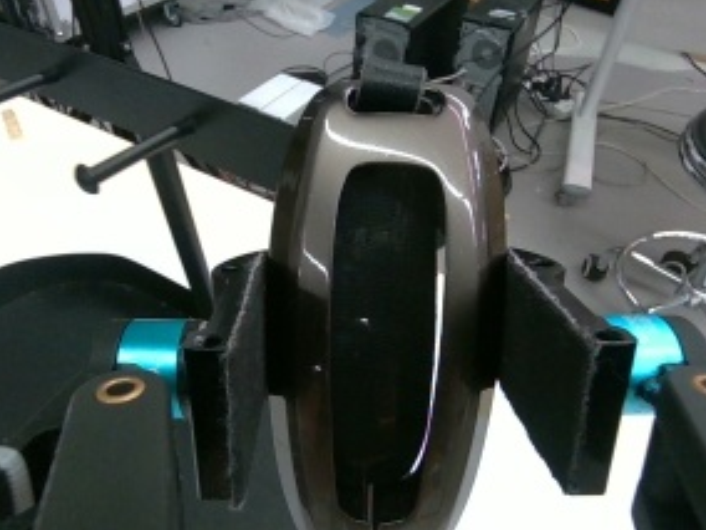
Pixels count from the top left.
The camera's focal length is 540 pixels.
**Question:** Which of the two, the black rack at (172, 118) or the point at (53, 28), is further from the camera?
**Answer:** the point at (53, 28)

**Question:** How far away from the viewer does the point at (185, 100) sit (centimeters)? A rough figure will do.
**Answer:** 16 cm

**Question:** Depth reading at the point at (50, 329) (centimeters)? A rough figure will do.
**Answer:** 33 cm

**Question:** distance from camera to the point at (682, 329) (centimeters)? A rough figure will do.
**Answer:** 8 cm

